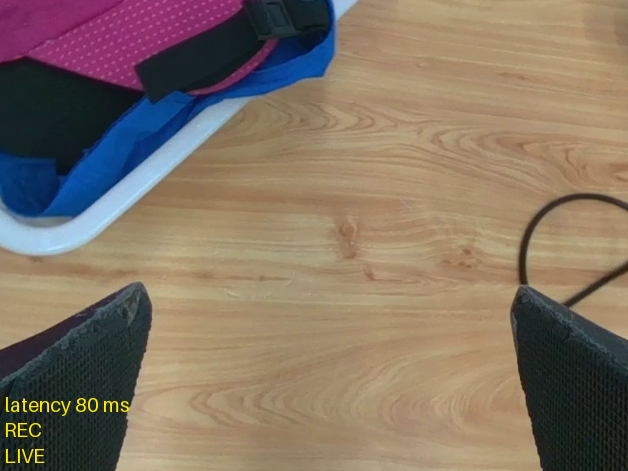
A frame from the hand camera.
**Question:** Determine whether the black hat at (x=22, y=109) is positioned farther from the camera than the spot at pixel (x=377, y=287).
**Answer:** no

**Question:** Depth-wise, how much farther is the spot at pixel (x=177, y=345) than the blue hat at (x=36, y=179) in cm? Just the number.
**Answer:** 6.3

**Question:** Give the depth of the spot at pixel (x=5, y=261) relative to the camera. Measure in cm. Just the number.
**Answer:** 40.5

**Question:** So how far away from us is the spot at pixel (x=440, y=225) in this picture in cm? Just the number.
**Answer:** 46.6

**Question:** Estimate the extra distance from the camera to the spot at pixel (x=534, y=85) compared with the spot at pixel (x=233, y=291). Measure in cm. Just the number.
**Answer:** 10.3

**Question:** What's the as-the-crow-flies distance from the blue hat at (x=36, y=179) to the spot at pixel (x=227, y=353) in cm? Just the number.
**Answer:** 15.9

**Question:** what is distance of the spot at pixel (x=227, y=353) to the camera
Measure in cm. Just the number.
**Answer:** 40.9

